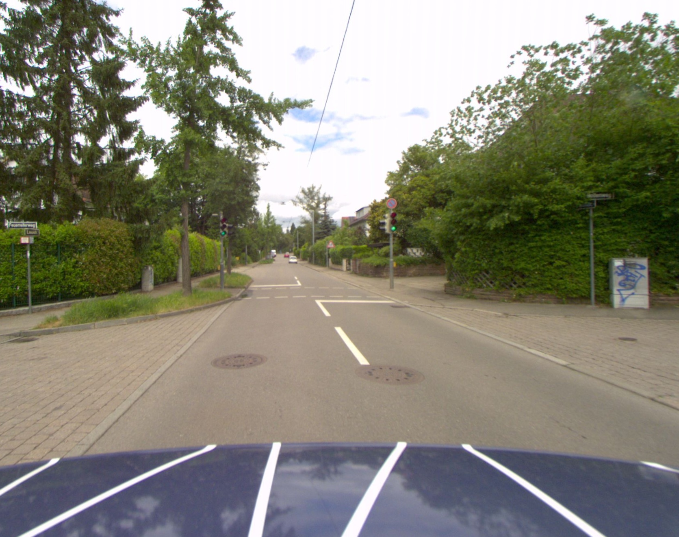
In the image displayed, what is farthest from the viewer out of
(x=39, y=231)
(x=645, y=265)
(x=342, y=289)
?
(x=342, y=289)

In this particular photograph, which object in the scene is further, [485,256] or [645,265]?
[485,256]

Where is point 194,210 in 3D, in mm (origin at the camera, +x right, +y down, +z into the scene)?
(-24627, -9610, 58310)

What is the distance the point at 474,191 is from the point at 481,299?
3.53m

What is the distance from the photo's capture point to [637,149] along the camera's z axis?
970 centimetres

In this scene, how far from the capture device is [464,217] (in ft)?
39.3

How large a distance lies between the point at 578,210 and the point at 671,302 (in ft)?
9.21

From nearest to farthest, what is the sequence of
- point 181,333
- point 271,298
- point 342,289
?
point 181,333
point 271,298
point 342,289

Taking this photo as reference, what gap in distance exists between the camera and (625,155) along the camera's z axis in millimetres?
9868

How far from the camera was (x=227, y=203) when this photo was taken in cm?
1908

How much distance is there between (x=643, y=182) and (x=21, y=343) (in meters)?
14.8

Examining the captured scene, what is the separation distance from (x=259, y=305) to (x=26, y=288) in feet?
23.7

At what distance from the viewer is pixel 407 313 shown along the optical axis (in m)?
11.2

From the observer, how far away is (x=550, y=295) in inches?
426

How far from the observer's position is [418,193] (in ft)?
79.1

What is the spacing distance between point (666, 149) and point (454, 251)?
17.6 feet

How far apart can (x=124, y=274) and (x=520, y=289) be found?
43.3ft

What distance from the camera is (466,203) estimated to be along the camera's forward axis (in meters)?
12.3

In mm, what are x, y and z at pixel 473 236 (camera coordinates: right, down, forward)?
(3903, -974, 12154)

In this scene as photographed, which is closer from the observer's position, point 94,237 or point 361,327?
point 361,327

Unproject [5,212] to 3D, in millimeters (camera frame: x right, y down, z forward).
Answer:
(-12350, -2055, 11686)

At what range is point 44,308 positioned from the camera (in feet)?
33.4

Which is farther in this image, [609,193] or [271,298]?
[271,298]
